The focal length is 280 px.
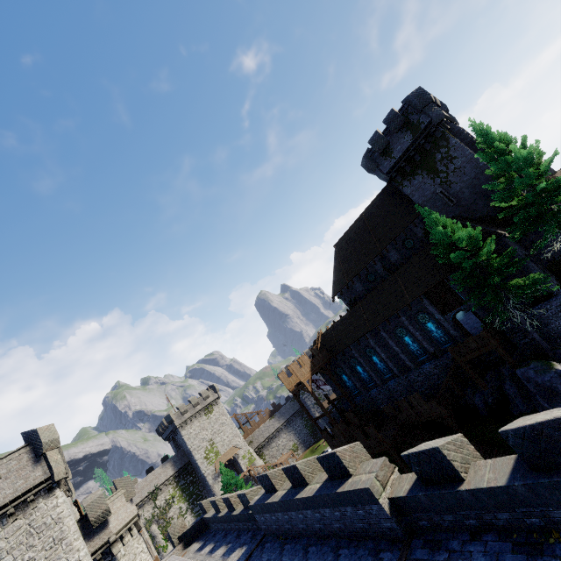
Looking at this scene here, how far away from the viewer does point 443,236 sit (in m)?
21.4

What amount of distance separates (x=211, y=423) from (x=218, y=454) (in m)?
5.61

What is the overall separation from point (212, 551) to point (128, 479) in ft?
40.9

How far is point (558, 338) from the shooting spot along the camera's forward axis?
20.9 metres

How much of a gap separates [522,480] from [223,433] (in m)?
59.2

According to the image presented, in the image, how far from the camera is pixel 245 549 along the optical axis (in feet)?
50.1

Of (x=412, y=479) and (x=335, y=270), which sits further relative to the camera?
(x=335, y=270)

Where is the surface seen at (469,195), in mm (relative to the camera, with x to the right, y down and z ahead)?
(16899, -7567, 25094)

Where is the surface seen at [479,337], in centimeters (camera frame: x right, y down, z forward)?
(1575, 447, 2216)

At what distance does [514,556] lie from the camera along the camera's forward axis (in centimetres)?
601

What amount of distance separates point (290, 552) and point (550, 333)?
23.3 metres

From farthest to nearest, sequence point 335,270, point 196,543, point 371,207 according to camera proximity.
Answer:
point 335,270 → point 371,207 → point 196,543

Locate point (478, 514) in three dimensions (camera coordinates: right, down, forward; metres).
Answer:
(4.89, 5.81, 6.95)

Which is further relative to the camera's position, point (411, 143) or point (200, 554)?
point (411, 143)

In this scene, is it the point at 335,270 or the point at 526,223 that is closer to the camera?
the point at 526,223

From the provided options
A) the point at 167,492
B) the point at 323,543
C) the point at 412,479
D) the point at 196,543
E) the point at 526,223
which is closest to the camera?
the point at 412,479

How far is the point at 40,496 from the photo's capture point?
19016mm

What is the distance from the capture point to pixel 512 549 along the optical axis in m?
6.20

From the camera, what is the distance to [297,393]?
3319 cm

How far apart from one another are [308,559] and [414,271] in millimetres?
24091

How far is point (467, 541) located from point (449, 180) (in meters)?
26.8

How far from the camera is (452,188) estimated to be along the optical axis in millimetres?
25766

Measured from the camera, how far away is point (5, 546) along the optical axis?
17.2 m
